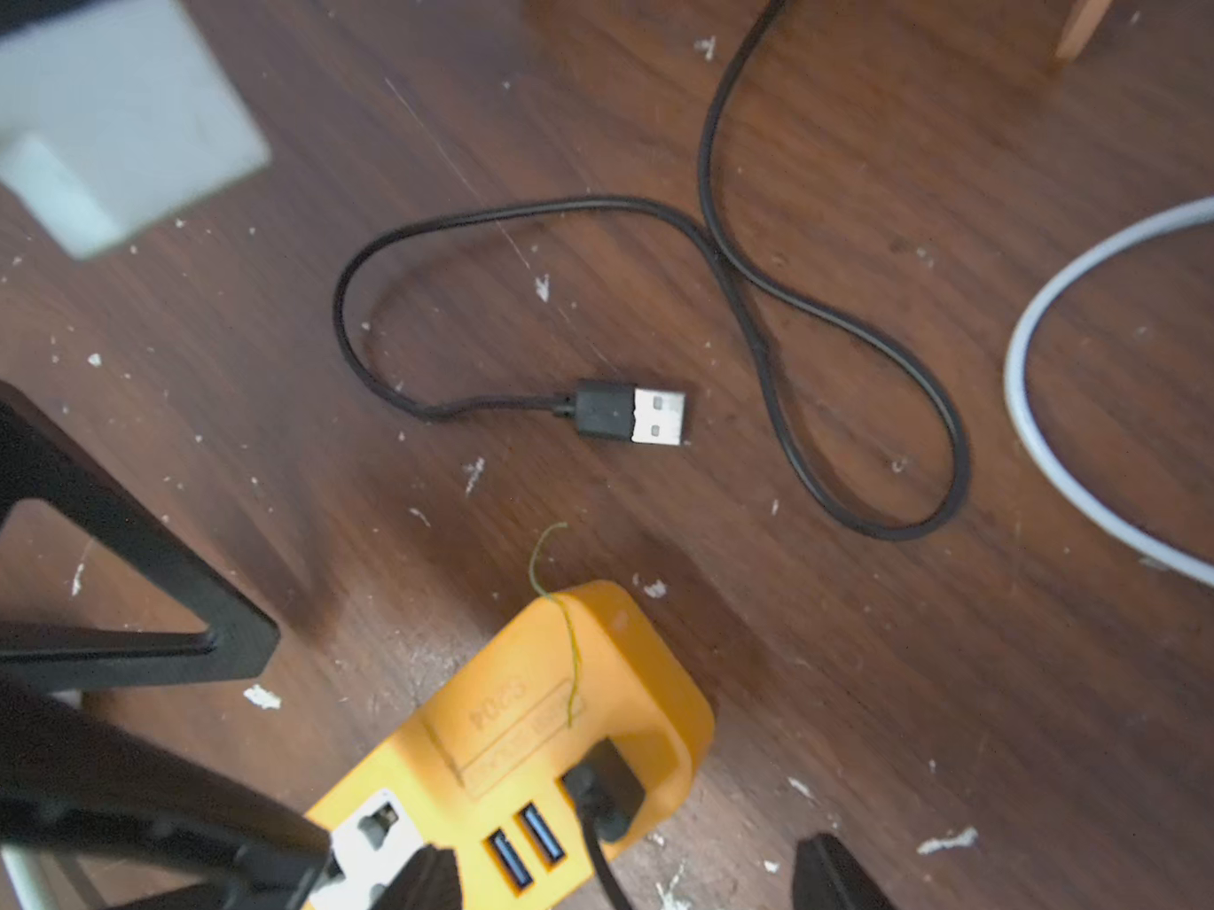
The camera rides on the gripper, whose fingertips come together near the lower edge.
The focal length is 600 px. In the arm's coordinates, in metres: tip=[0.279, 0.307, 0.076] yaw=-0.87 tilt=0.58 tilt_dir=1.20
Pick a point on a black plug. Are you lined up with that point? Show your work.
Black plug: pixel (603, 790)
Where the gripper would land: (634, 820)
Gap right in the image ≈ -0.006 m
Gap up in the image ≈ 0.005 m
Image right, in the arm's axes = (cos(yaw), sin(yaw)) = (cos(-0.87), sin(-0.87)) = (0.645, -0.764)
Image up, in the arm's axes = (-sin(yaw), cos(yaw)) = (0.764, 0.645)
Move = gap right * image right + gap up * image up = -0.006 * (0.645, -0.764) + 0.005 * (0.764, 0.645) = (0.000, 0.008) m
Target = tip + move = (0.279, 0.307) + (0.000, 0.008) = (0.279, 0.315) m
Length of the move = sqrt(0.000^2 + 0.008^2) = 0.008 m
Lined up (within 0.02 m)? 0.008 < 0.02, so yes
